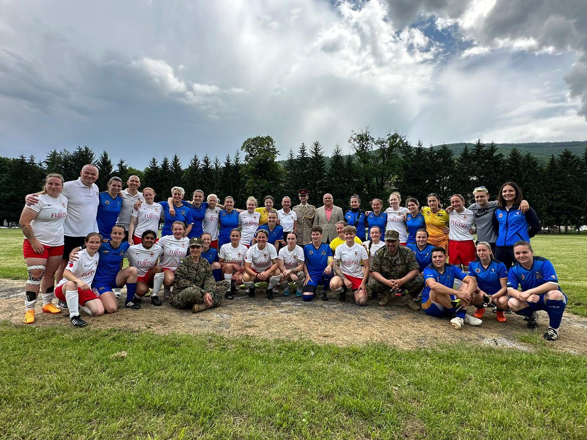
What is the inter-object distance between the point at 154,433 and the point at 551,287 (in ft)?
16.9

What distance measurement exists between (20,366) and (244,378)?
2308 mm

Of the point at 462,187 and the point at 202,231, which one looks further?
the point at 462,187

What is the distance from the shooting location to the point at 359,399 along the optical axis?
97.3 inches

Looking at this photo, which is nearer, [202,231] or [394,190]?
[202,231]

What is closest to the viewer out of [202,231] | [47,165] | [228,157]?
[202,231]

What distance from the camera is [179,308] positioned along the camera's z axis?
5.26 meters

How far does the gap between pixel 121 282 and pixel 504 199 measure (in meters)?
7.42

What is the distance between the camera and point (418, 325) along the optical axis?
4547mm

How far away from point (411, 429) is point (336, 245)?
4979mm

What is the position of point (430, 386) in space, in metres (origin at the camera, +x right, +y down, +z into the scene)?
(1.28, 1.56, 2.70)

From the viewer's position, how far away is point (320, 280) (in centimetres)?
646

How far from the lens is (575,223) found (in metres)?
43.9

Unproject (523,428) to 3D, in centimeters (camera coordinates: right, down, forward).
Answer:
(174, 158, 218)

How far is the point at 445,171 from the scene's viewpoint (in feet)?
133

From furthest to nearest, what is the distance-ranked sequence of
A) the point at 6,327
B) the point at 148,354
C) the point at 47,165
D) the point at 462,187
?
1. the point at 47,165
2. the point at 462,187
3. the point at 6,327
4. the point at 148,354

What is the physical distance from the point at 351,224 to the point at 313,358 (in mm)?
4764

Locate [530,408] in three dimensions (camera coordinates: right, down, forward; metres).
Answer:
(1.97, 1.57, 2.40)

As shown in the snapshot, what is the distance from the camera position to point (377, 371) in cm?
295

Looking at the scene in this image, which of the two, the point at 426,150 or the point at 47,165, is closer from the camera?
the point at 426,150

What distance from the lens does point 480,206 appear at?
6035 millimetres

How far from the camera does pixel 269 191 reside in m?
42.6

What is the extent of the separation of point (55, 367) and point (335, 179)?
3619cm
